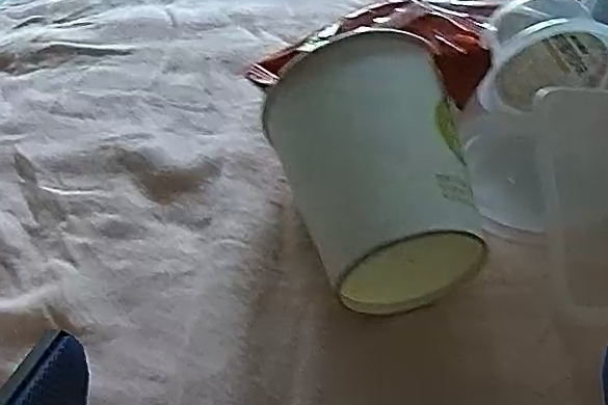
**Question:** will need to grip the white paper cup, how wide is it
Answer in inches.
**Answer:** 2.4 inches

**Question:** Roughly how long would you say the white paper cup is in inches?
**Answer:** 3.9 inches

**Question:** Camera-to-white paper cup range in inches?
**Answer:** 8.4 inches

